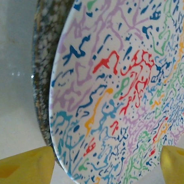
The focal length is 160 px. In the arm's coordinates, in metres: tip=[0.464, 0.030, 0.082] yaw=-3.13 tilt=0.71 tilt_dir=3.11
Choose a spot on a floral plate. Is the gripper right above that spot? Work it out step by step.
Floral plate: at (136, 92)
Going straight down, the gripper lands at: (82, 131)
Offset right in the picture ~ 0.058 m
Offset up in the picture ~ 0.012 m
Picture right, in the arm's axes = (cos(yaw), sin(yaw)) = (cos(-3.13), sin(-3.13)) = (-1.000, -0.012)
Picture up, in the arm's axes = (-sin(yaw), cos(yaw)) = (0.012, -1.000)
Move = offset right * picture right + offset up * picture up = 0.058 * (-1.000, -0.012) + 0.012 * (0.012, -1.000) = (-0.058, -0.013) m
New position = tip + move = (0.464, 0.030) + (-0.058, -0.013) = (0.406, 0.017) m
Distance to move = sqrt((-0.058)**2 + (-0.013)**2) = 0.059 m
Lined up (within 0.02 m)? 0.059 >= 0.02, so no
